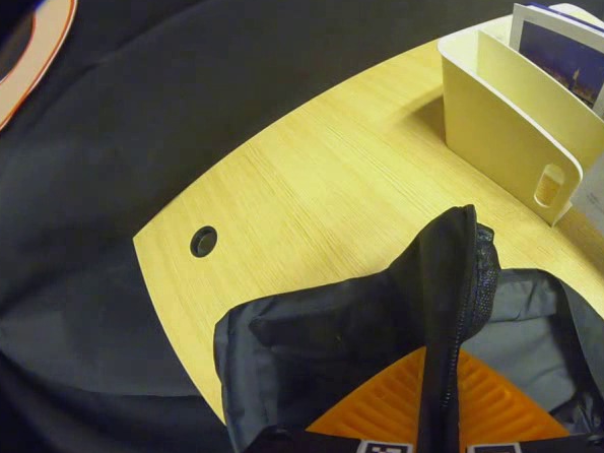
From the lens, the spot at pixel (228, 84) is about 46.9 cm away.
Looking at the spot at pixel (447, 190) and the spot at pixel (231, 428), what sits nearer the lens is the spot at pixel (231, 428).
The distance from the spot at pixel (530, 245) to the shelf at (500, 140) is 15.9 cm.
